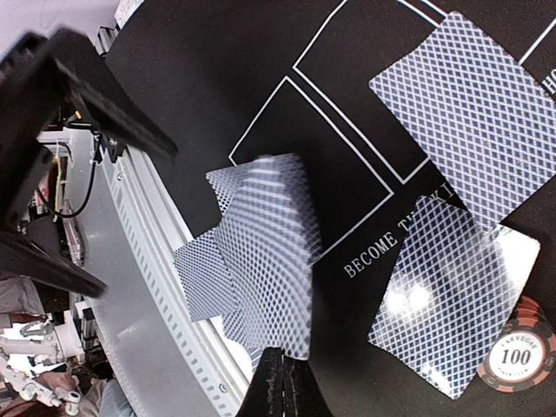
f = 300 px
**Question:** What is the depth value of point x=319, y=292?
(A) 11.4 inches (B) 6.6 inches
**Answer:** B

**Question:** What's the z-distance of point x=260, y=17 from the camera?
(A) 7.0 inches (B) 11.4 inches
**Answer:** A

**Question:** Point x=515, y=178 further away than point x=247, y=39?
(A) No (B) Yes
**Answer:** A

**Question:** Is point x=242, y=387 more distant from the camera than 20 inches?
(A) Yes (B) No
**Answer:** B

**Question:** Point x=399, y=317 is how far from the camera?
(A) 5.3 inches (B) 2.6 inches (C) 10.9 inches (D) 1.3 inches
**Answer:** A

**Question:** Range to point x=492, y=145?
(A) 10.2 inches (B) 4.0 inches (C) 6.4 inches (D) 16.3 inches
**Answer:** B

